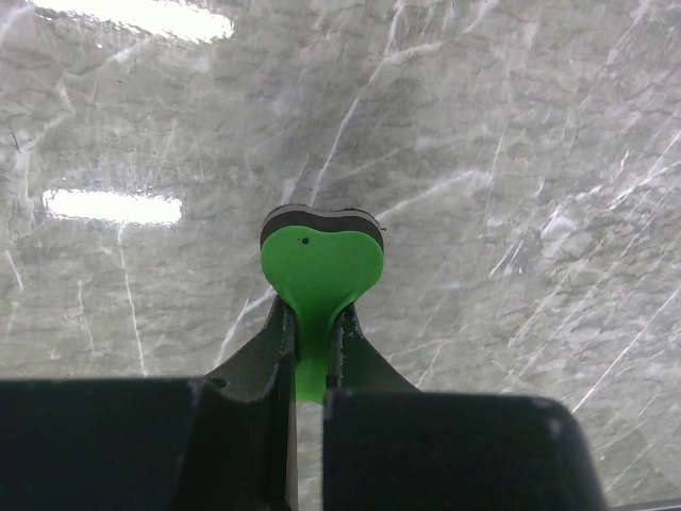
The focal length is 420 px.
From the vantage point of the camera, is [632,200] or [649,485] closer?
[632,200]

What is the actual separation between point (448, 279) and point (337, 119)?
0.386 ft

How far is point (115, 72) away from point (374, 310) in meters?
0.176

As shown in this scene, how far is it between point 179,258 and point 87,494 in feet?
0.631

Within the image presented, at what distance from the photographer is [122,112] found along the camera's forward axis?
0.177m

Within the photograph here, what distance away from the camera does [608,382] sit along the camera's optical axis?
1.102 ft

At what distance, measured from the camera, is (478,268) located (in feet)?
0.843

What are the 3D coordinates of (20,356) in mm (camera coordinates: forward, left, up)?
(210, 162, -50)

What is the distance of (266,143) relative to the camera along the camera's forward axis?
0.197m

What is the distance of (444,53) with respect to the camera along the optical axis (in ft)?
0.655

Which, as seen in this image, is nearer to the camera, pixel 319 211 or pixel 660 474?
pixel 319 211

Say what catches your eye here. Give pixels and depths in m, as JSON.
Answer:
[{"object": "green heart-shaped eraser", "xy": [319, 273], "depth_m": 0.120}]

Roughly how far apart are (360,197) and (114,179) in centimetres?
11.7

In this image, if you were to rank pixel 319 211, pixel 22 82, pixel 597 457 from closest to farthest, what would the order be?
pixel 319 211 < pixel 22 82 < pixel 597 457

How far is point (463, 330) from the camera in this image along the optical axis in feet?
0.901

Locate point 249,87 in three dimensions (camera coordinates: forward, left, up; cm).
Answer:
(18.5, 4.0, 7.6)

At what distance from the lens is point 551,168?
0.240m

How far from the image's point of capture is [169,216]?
20.0cm
